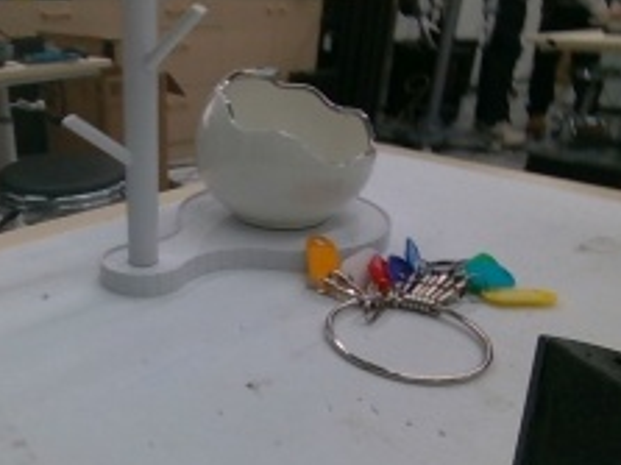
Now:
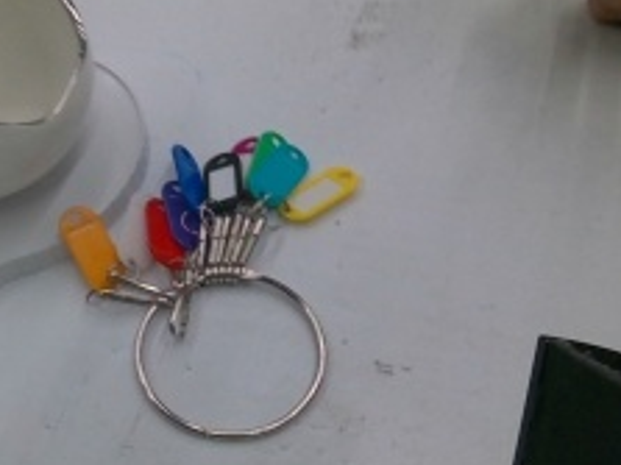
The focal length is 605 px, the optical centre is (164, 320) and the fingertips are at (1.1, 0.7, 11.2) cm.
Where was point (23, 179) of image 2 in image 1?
[294, 212]
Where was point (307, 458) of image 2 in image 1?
[450, 406]
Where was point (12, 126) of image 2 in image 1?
[311, 153]
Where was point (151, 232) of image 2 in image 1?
[371, 267]
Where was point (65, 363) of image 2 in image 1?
[271, 308]
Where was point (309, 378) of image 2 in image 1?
[469, 368]
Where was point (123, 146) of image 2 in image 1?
[368, 231]
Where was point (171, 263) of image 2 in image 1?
[379, 284]
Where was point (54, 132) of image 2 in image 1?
[329, 188]
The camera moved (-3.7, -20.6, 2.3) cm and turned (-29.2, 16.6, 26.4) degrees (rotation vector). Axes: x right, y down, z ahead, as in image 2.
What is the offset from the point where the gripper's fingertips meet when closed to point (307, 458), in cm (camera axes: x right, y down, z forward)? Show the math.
In image 1: (450, 406)
Lens distortion: small
Corrected for the turn = (450, 406) rotated by (29.2, -16.6, -26.4) degrees = (213, -1)
Shift in y = -1 - 458 = -459 px
Pixels from centre = -1 - 320 = -321 px
Depth = (focal length * move down - pixels from centre * move ahead) / shift = (605 * (-20.6) - (-321) * 2.3) / (-459) = (-12463 - (-738.3)) / (-459) = -11724.7 / (-459) = 25.5 cm
Right of the camera = (x - centre x) * depth / focal length = (307 - 164) * 25.5 / 605 = 6.0 cm
Down from the camera = (y - centre y) * depth / focal length = (458 - 320) * 25.5 / 605 = 5.8 cm
Offset = (right, down, depth) - fingertips = (6.0, 5.8, 25.5) - (1.1, 0.7, 11.2) = (4.9, 5.1, 14.3) cm
If I closed now, would that point be between the fingertips? no
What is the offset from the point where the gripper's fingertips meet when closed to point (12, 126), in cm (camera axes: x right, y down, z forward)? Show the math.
In image 1: (311, 153)
Lens distortion: small
Corrected for the turn = (311, 153) rotated by (29.2, -16.6, -26.4) degrees = (-55, -290)
Shift in y = -290 - 126 = -416 px
Pixels from centre = -290 - 320 = -610 px
Depth = (focal length * move down - pixels from centre * move ahead) / shift = (605 * (-20.6) - (-610) * 2.3) / (-416) = (-12463 - (-1403)) / (-416) = -11060 / (-416) = 26.6 cm
Right of the camera = (x - centre x) * depth / focal length = (12 - 164) * 26.6 / 605 = -6.7 cm
Down from the camera = (y - centre y) * depth / focal length = (126 - 320) * 26.6 / 605 = -8.5 cm
Offset = (right, down, depth) - fingertips = (-6.7, -8.5, 26.6) - (1.1, 0.7, 11.2) = (-7.8, -9.2, 15.4) cm
If I closed now, would that point be between the fingertips? no
